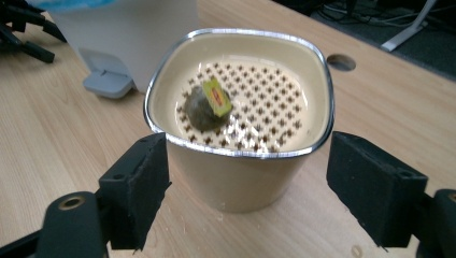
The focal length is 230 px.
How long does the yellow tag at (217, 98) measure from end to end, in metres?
0.028

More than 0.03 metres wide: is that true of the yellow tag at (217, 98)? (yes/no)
no

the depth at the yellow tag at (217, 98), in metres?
0.183

